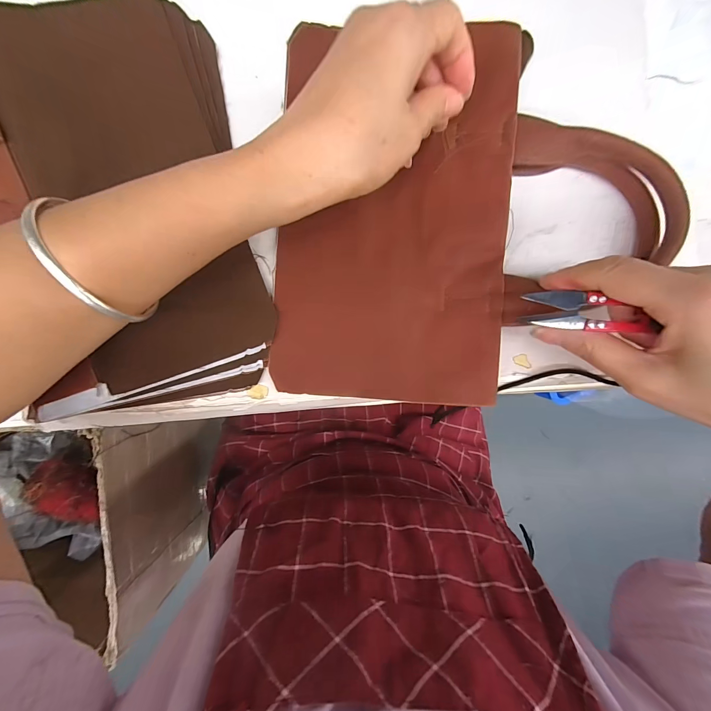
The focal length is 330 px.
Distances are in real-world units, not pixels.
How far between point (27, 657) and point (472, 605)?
0.747 ft

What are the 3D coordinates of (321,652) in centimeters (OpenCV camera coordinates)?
(-1.7, 14.9, 16.3)

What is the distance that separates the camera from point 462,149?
21.8 centimetres

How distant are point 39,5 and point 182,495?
0.48m

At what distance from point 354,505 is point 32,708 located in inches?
7.58

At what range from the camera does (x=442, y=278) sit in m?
0.22

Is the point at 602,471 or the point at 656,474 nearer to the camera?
the point at 656,474

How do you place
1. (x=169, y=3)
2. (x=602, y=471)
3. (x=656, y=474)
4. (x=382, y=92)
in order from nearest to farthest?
(x=382, y=92)
(x=169, y=3)
(x=656, y=474)
(x=602, y=471)

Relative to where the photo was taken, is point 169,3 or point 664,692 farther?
point 169,3

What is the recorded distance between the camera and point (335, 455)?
376 mm

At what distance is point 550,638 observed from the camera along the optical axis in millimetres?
198

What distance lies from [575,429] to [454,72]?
1.09m

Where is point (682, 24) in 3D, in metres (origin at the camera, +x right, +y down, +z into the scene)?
(0.265, -0.268, 0.264)

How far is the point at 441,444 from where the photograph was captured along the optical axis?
1.443 feet

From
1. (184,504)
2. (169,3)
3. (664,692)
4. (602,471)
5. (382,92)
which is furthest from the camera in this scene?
(602,471)

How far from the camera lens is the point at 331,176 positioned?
152 mm

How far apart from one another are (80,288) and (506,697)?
27.9 cm

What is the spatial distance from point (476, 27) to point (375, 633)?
0.38 metres

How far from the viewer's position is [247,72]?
0.753ft

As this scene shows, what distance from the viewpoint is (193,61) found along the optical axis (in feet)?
0.72

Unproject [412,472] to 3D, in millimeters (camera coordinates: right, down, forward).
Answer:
(64, 131, 363)

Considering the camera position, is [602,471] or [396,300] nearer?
[396,300]

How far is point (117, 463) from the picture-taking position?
12.50 inches
